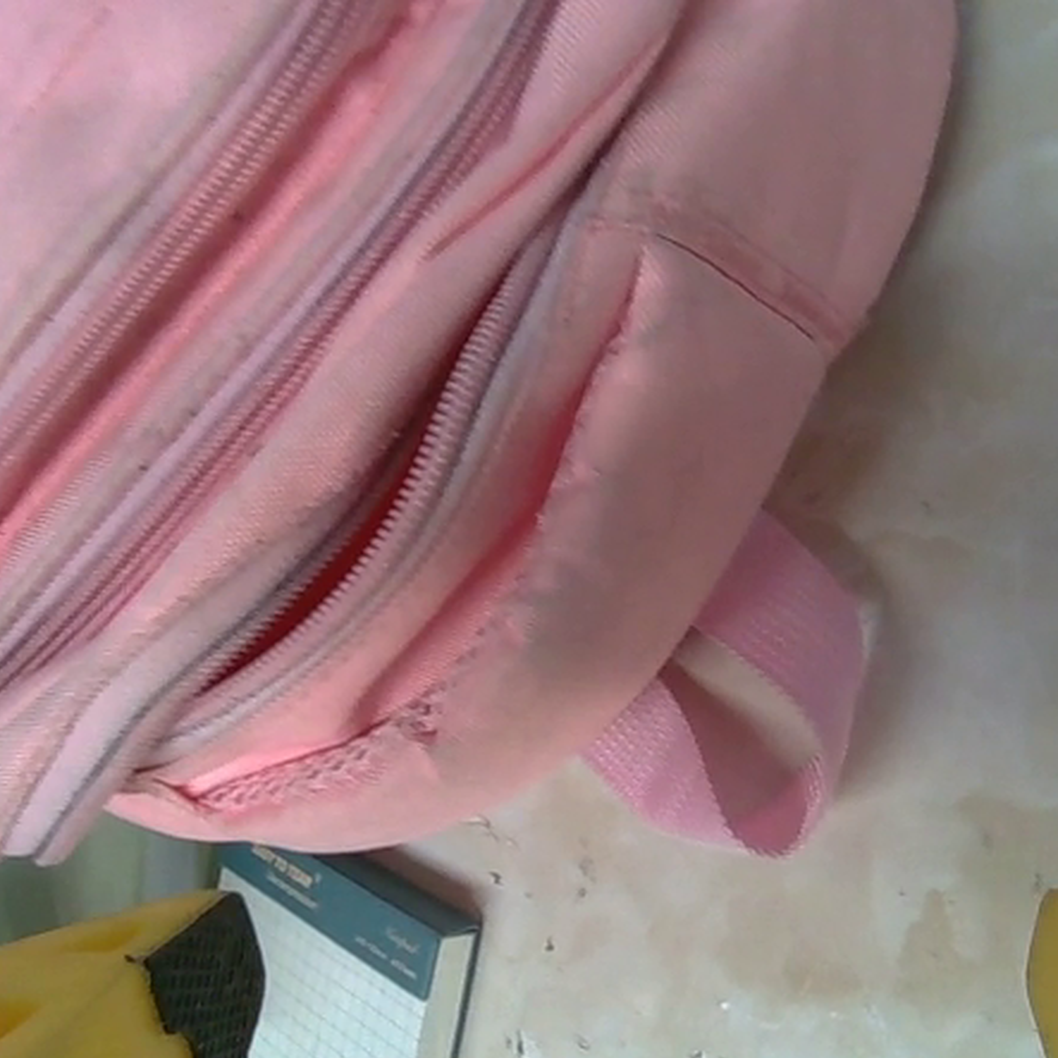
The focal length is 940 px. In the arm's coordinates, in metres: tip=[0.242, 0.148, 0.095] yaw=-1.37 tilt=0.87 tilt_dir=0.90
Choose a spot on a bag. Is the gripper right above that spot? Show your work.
Bag: at (354, 357)
Spot straight below the gripper: (945, 856)
Offset right in the picture ≈ -0.052 m
Offset up in the picture ≈ 0.076 m
Picture right, in the arm's axes = (cos(yaw), sin(yaw)) = (cos(-1.37), sin(-1.37)) = (0.199, -0.980)
Picture up, in the arm's axes = (-sin(yaw), cos(yaw)) = (0.980, 0.199)
Move = offset right · picture right + offset up · picture up = -0.052 · (0.199, -0.980) + 0.076 · (0.980, 0.199) = (0.064, 0.066) m
Goal = tip + move = (0.242, 0.148) + (0.064, 0.066) = (0.306, 0.214) m
Length of the move = √(0.064² + 0.066²) = 0.092 m
Lined up (within 0.02 m)? 0.092 ≥ 0.02, so no
